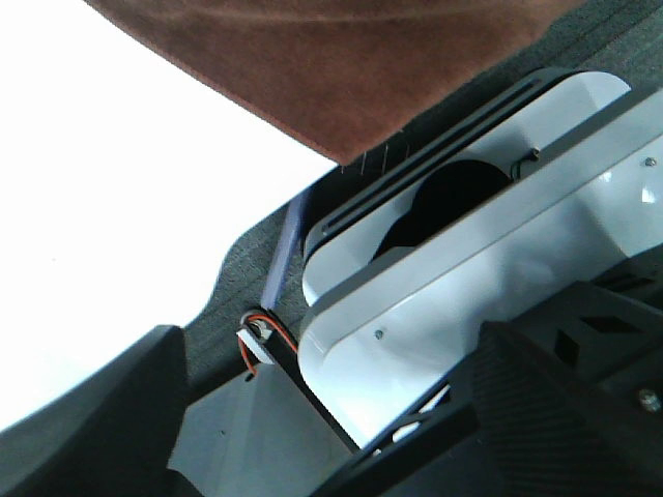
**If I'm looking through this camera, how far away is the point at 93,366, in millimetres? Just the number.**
311

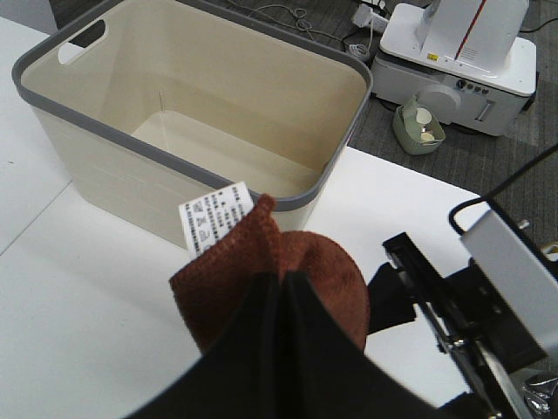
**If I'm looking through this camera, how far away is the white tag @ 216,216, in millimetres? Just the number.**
138

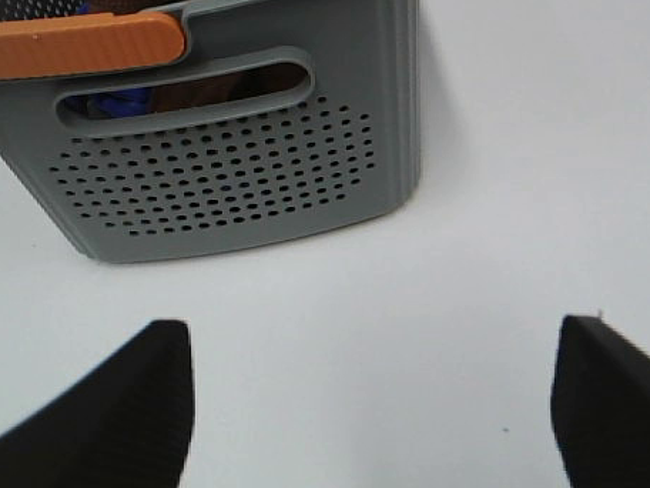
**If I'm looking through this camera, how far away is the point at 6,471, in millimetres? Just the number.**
78

